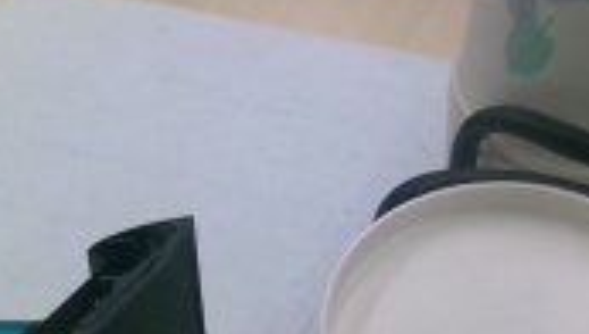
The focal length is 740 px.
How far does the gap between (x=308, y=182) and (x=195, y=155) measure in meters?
0.055

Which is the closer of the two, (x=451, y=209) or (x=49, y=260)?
(x=451, y=209)

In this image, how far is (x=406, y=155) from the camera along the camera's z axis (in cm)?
33.8

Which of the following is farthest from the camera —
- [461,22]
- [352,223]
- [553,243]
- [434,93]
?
[461,22]

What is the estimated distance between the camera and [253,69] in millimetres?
396

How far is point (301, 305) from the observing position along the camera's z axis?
11.02 inches

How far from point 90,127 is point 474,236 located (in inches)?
11.06

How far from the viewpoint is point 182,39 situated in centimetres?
42.2

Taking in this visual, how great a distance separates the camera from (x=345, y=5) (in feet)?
1.493

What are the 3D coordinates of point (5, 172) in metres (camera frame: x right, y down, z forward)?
(-0.126, 0.004, 0.352)

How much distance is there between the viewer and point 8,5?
459 mm

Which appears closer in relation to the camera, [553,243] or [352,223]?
[553,243]

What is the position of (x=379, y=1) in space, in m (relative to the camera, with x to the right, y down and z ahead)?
(0.053, -0.099, 0.458)

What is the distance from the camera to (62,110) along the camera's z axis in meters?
0.383

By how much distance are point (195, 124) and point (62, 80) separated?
0.080m

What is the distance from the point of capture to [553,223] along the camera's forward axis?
0.120 metres

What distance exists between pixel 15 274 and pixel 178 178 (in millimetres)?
77

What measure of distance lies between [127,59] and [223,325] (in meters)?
0.184

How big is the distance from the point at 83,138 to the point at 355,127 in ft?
0.415

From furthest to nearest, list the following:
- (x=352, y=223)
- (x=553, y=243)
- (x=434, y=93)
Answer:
1. (x=434, y=93)
2. (x=352, y=223)
3. (x=553, y=243)

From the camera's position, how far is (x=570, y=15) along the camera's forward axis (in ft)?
0.456

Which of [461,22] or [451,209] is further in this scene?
[461,22]

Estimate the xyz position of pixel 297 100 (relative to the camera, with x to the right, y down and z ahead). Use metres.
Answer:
(0.003, -0.032, 0.374)
